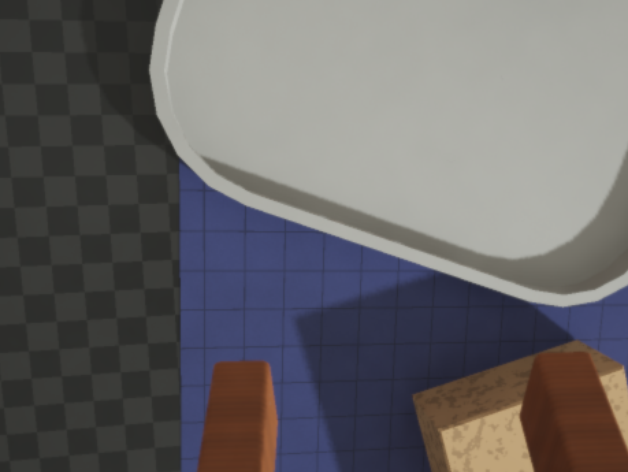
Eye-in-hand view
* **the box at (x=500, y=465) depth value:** 20.6 centimeters.
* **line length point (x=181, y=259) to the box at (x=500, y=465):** 12.2 centimeters.
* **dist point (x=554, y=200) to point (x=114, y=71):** 15.0 centimeters.
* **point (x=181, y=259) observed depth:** 21.2 centimeters.
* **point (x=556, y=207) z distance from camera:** 22.4 centimeters.
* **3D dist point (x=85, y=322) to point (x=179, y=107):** 7.4 centimeters.
